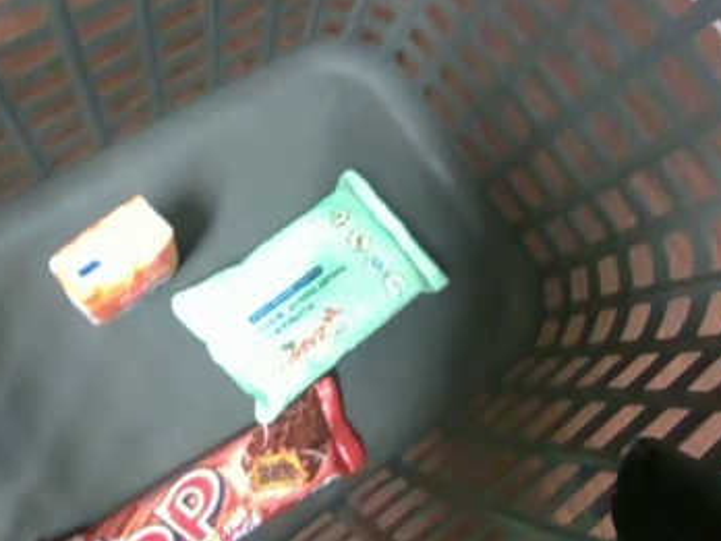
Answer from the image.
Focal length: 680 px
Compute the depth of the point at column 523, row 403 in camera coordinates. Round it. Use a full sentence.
Measured from the camera, the point at column 523, row 403 is 34 cm away.

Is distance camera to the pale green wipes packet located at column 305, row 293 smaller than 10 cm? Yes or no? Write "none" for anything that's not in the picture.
no

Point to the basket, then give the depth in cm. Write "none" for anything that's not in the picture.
column 597, row 133, 32 cm

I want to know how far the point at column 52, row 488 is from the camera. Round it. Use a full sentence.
The depth of the point at column 52, row 488 is 33 cm.

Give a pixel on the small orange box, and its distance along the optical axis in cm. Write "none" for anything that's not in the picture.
column 112, row 258, 30 cm

